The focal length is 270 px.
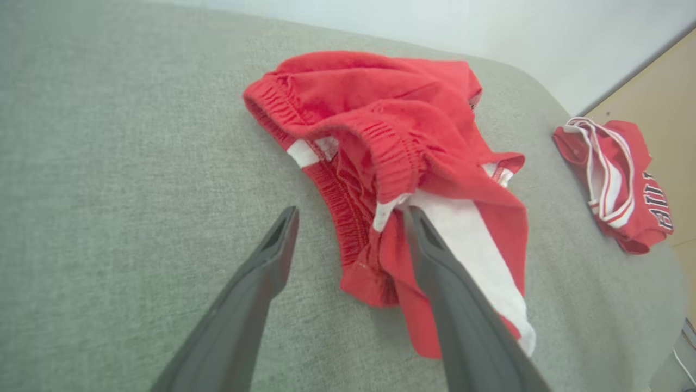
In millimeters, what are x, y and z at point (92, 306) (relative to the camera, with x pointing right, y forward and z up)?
(-107, 104, -42)

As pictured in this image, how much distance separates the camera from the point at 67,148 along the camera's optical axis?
13.0 cm

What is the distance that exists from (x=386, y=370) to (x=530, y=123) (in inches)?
14.56

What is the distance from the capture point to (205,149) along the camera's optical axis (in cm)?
15.7

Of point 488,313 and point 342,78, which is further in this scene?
point 342,78

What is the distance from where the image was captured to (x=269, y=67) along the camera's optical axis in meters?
0.220

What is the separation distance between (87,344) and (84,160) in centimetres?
9.1

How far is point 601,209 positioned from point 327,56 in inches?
13.10

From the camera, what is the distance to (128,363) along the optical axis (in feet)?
0.331

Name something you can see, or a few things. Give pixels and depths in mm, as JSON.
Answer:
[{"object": "elastic waistband", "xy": [380, 147], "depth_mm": 106}]

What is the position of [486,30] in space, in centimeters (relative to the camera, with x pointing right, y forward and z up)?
(31.0, 56.6, 39.2)

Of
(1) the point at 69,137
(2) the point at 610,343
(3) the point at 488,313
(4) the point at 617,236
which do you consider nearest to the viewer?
(3) the point at 488,313

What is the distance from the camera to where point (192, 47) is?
0.203m

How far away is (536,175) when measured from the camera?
0.279 metres

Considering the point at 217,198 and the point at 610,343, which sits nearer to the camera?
the point at 217,198

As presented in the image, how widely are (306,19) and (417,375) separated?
1.695ft

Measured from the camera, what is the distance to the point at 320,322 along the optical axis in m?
0.136

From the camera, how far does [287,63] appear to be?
162mm
